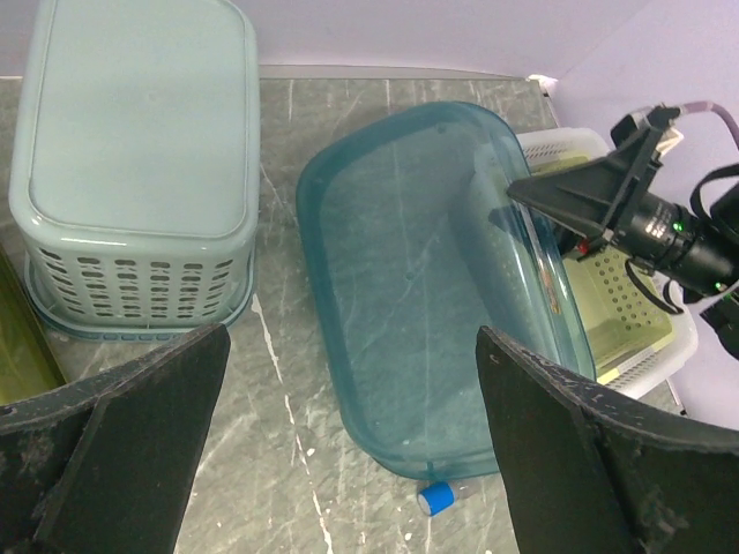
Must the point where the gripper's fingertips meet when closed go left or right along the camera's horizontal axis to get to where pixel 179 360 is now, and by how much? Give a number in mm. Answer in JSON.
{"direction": "left", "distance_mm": 46}

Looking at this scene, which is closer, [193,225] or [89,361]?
[193,225]

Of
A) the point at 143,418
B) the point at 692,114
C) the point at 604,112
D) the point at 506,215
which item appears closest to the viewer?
the point at 143,418

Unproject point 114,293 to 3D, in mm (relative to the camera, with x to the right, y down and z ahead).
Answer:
(-202, 11, 358)

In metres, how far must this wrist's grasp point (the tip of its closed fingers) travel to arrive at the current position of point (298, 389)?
0.353

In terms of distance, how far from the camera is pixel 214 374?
0.132m

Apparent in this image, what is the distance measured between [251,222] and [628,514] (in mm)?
301

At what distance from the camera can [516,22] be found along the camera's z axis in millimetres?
650

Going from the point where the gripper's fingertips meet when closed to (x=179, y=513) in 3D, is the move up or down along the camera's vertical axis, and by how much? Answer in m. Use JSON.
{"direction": "down", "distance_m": 0.038}

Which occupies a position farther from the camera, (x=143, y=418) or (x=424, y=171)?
(x=424, y=171)

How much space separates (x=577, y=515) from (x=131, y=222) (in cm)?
29.6

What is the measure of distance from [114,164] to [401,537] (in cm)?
44.5

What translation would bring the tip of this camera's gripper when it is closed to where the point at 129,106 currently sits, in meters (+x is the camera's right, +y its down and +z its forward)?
(-0.169, -0.141, 0.165)

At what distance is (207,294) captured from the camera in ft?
1.269

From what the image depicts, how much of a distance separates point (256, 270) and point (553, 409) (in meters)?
0.438

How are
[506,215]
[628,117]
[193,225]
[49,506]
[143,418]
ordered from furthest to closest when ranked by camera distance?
1. [628,117]
2. [506,215]
3. [193,225]
4. [143,418]
5. [49,506]

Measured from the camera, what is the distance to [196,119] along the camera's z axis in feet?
1.093

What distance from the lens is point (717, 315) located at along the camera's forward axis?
1.194 ft

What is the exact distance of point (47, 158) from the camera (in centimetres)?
28.3

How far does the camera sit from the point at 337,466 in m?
0.474

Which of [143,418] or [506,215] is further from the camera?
[506,215]

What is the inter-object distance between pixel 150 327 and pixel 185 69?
0.788 ft

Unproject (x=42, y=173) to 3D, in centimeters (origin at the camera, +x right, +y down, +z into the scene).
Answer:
(-20.4, -6.6, 27.9)

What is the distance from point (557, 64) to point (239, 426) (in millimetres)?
785

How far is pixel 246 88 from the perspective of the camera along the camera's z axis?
1.177 ft

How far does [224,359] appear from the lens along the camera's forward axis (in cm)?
14.5

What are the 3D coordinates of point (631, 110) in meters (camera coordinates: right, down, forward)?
(0.437, -0.282, 0.744)
